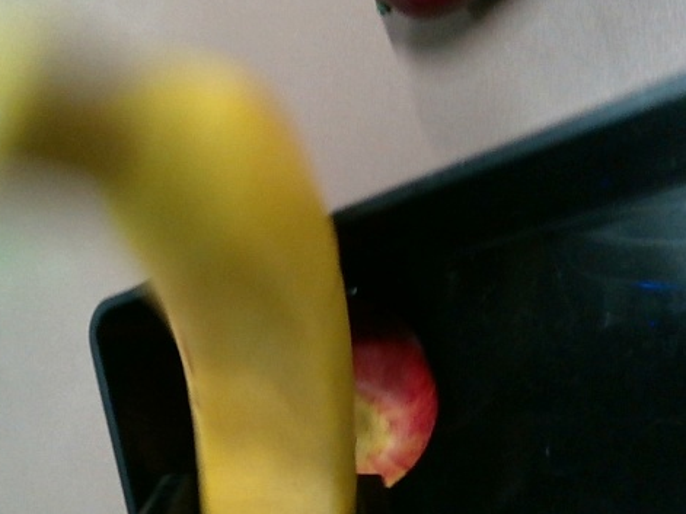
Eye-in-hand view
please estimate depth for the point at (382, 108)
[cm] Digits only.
24.0
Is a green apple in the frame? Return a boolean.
False
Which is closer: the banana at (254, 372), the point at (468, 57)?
banana at (254, 372)
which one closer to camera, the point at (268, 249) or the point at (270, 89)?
point at (268, 249)
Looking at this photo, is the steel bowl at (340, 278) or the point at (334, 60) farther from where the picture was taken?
Steel bowl not visible.
